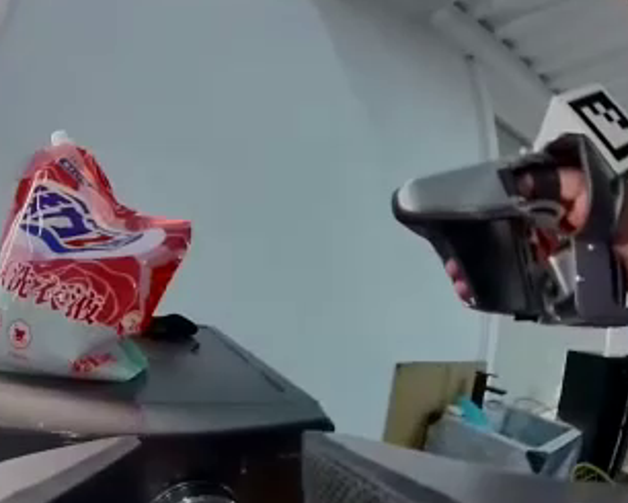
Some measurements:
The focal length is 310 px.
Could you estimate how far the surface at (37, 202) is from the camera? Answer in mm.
213mm

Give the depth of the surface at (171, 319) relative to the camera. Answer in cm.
44.0cm

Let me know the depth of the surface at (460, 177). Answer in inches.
8.0in

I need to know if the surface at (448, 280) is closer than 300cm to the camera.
yep

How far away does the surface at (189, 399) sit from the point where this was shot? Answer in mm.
198mm

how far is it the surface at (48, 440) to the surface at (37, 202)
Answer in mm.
221mm

